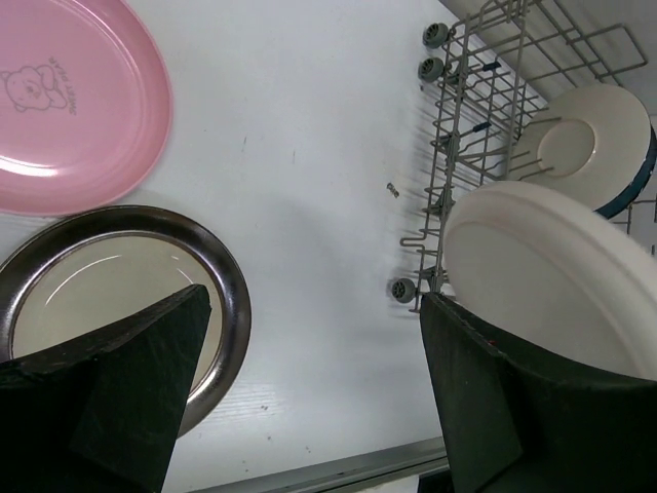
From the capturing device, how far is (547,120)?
65.7cm

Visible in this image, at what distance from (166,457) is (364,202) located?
18.19 inches

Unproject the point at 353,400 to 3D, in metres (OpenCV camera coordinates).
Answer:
(0.035, 0.209, 0.562)

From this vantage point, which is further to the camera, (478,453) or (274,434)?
(274,434)

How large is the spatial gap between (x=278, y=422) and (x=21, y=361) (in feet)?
1.470

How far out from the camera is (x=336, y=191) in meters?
0.517

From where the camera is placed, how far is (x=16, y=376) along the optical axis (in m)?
0.065

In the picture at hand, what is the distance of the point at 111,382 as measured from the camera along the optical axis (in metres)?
0.085

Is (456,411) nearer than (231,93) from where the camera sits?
Yes

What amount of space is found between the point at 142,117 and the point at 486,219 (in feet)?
1.011

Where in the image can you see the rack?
(462, 123)

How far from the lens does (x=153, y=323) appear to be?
0.104 m

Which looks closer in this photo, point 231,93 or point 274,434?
point 231,93

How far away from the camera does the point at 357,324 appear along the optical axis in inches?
21.88

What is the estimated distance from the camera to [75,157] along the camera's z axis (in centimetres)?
33.5

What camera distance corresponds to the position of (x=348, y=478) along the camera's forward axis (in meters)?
0.570

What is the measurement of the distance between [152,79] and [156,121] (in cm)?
4.3

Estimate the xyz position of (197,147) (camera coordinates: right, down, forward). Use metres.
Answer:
(-0.131, -0.103, 0.401)
